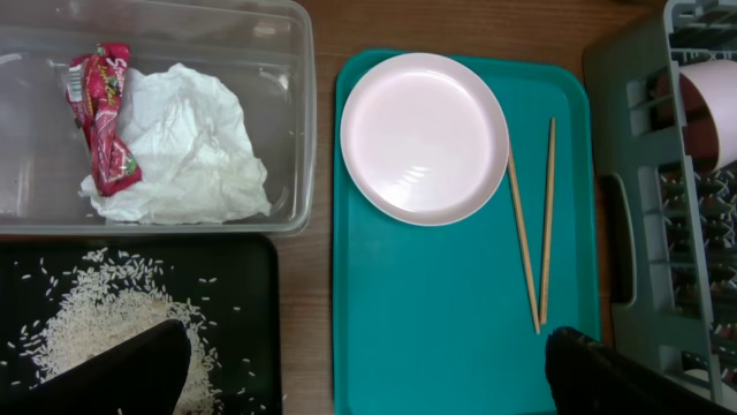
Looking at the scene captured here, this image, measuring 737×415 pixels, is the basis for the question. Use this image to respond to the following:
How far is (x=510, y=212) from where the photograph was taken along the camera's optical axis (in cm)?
43.1

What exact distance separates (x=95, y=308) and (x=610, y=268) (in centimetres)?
56.0

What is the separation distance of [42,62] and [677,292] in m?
0.666

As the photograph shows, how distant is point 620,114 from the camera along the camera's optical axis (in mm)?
429

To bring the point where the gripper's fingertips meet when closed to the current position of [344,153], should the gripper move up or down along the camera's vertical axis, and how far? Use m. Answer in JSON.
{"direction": "up", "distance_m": 0.090}

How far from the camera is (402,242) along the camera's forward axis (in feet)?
1.327

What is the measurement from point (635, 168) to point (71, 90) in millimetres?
564

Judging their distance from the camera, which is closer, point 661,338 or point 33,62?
point 33,62

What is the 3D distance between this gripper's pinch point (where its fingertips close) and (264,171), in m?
0.296

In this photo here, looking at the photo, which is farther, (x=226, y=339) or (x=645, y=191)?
(x=645, y=191)

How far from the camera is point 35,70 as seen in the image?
0.348 metres

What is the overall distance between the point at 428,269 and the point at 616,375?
0.340 metres

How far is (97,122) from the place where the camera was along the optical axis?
1.024 ft

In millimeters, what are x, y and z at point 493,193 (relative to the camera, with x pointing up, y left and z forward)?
(17, -135, 408)

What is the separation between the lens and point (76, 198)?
34.7cm

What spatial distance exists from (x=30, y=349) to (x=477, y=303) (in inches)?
16.92

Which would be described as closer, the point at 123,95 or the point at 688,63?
the point at 123,95

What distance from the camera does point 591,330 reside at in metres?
0.428

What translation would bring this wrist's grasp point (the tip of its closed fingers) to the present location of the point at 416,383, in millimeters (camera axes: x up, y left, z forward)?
(-150, -50, 299)

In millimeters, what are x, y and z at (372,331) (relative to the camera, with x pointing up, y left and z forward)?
(-128, -3, 390)

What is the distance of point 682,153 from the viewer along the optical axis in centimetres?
36.3

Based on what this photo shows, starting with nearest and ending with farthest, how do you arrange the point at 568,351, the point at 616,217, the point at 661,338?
the point at 568,351 → the point at 661,338 → the point at 616,217

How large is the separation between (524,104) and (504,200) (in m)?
0.120

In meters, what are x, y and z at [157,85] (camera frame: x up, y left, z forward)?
(0.116, 0.200, 0.349)

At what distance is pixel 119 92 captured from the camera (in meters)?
0.321

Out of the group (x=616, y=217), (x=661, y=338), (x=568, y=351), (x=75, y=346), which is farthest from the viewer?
(x=616, y=217)

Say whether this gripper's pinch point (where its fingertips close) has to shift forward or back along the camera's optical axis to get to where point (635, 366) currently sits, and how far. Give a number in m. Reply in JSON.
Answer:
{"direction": "back", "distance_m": 0.024}
